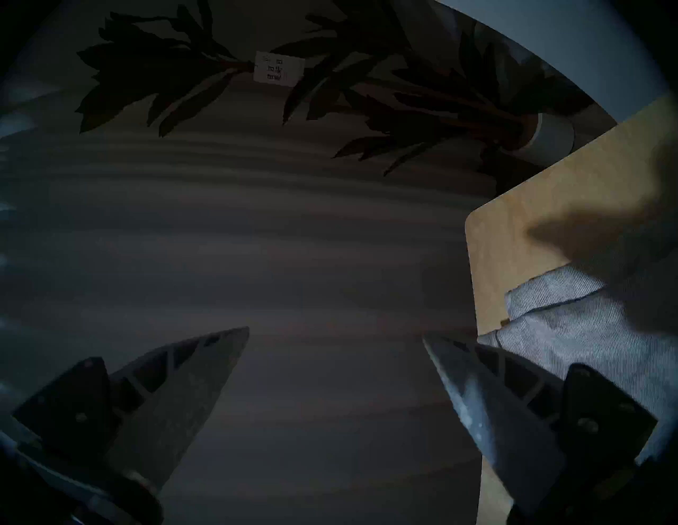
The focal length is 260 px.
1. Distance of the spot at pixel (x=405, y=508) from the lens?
Roughly 69.1 cm.
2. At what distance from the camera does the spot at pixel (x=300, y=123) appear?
Roughly 88.8 cm.
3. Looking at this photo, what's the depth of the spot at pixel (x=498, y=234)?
Roughly 27.6 cm.
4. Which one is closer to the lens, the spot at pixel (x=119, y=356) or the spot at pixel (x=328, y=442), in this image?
The spot at pixel (x=119, y=356).
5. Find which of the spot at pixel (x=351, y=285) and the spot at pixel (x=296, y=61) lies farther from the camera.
The spot at pixel (x=351, y=285).
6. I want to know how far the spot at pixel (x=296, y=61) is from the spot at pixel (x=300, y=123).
Roughly 29.3 cm.
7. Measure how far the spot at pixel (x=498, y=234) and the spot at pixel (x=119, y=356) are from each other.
Roughly 85.7 cm.
